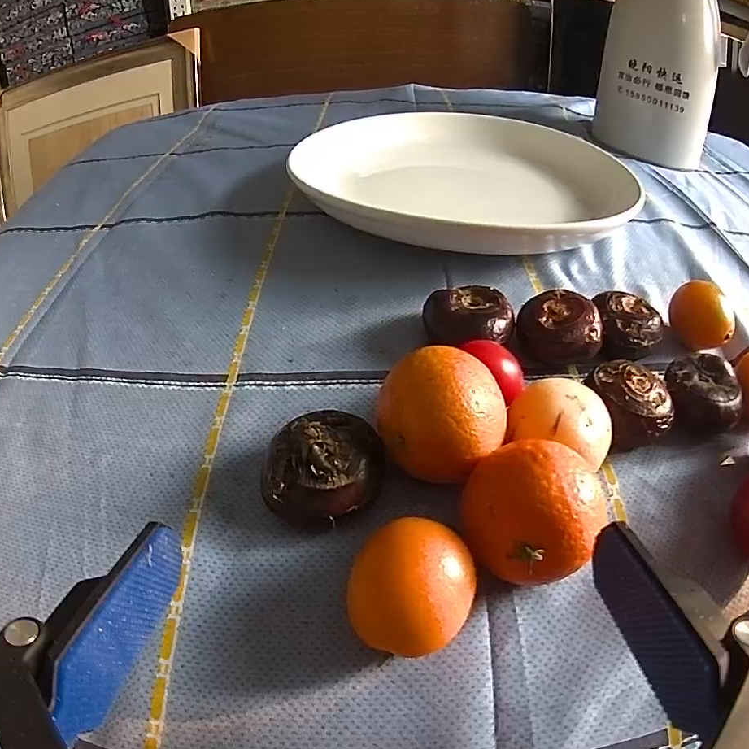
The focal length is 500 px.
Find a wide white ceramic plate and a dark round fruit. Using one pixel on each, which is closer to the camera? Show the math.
Wide white ceramic plate: pixel (439, 180), depth ≈ 36.8 cm
Dark round fruit: pixel (326, 460), depth ≈ 15.7 cm
Comparison: 15.7 < 36.8
Closer: dark round fruit
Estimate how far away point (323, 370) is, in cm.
22.5
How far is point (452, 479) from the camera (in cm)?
16.4
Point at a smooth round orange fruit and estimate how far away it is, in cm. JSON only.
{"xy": [412, 585], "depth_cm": 12.2}
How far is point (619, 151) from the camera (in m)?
0.473
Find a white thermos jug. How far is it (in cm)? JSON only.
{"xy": [665, 49], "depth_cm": 37.1}
